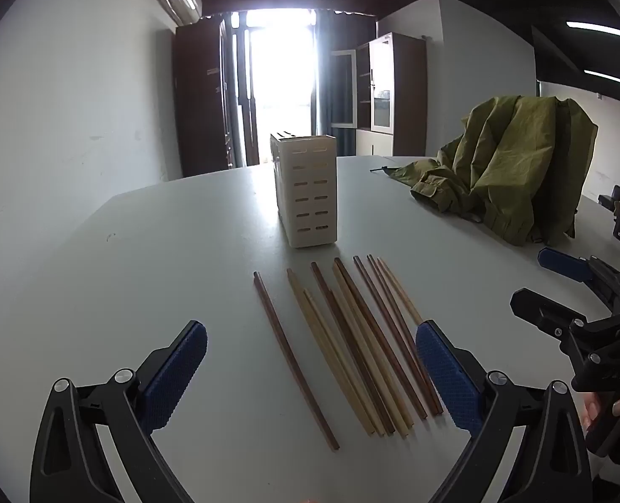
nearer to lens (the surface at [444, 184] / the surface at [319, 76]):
The surface at [444, 184].
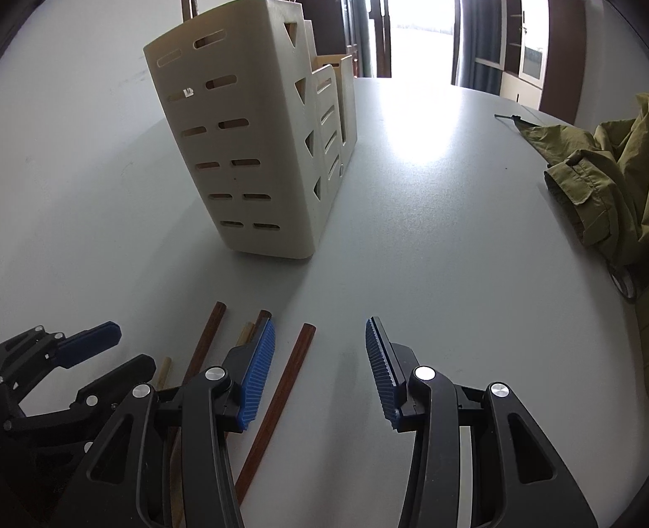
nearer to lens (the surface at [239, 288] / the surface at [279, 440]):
The surface at [279, 440].
